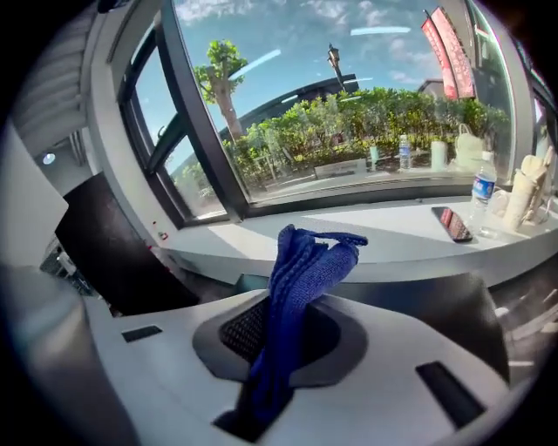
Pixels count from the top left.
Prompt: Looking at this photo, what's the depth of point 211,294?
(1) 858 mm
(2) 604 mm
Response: (1)

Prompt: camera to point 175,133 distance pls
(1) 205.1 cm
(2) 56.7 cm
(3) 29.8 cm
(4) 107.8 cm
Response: (2)

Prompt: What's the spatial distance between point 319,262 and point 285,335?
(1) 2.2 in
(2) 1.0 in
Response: (1)

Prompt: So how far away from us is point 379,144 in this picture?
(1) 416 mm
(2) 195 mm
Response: (1)

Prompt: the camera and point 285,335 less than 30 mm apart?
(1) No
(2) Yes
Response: (1)

